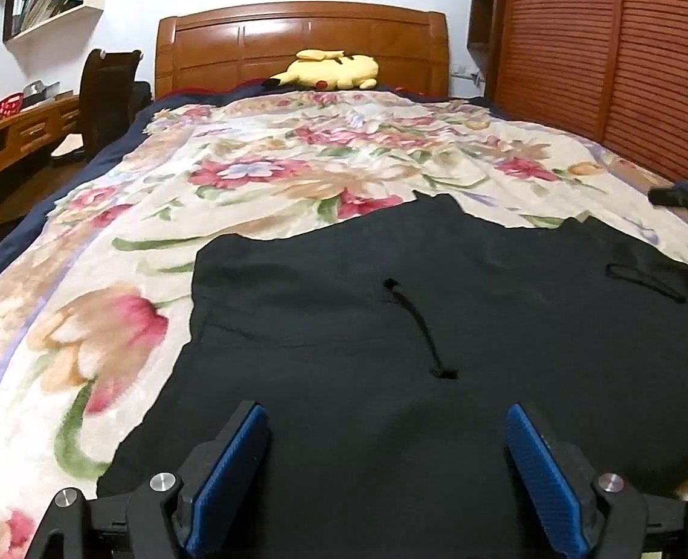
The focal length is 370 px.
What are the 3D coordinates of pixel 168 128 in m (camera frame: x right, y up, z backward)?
(-0.592, 0.509, -1.077)

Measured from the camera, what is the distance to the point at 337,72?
1.370 meters

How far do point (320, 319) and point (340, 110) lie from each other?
1.174 meters

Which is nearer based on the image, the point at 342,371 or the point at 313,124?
the point at 342,371

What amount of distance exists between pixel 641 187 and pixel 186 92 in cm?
157.8

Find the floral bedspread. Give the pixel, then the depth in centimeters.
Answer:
(287, 172), 57.4 centimeters

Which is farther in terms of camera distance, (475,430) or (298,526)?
(475,430)

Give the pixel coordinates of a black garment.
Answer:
[456, 366]

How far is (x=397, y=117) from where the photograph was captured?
109.3 cm

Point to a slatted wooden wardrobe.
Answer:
(668, 40)

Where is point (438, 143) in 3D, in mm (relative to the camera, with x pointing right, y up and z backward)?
(202, 306, -779)

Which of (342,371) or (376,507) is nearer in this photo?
(376,507)

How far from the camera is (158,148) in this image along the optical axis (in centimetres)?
85.1

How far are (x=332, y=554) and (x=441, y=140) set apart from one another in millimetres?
867

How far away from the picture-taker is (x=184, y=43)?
52.77 inches

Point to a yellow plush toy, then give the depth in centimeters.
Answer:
[330,70], 136.8 centimeters

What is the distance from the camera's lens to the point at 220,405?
0.130m

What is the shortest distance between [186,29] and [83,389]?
5.735ft

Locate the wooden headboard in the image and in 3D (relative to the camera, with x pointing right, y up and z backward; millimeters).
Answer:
(299, 40), at (-227, 1083, -1435)

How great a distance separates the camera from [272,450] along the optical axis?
110 millimetres

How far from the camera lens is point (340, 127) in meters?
0.938

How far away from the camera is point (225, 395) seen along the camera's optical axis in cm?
13.5

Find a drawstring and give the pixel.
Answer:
[421, 324]
